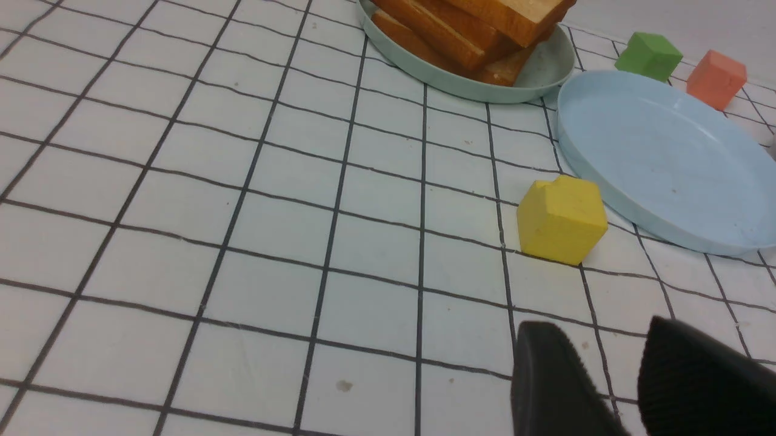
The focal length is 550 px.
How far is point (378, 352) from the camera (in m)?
0.236
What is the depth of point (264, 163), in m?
0.295
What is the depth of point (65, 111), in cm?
28.0
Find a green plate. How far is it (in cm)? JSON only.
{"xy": [548, 68], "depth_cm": 45.4}
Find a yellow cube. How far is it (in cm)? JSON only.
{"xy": [561, 215], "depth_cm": 28.3}
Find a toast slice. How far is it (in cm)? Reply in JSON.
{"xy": [521, 19], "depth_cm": 34.8}
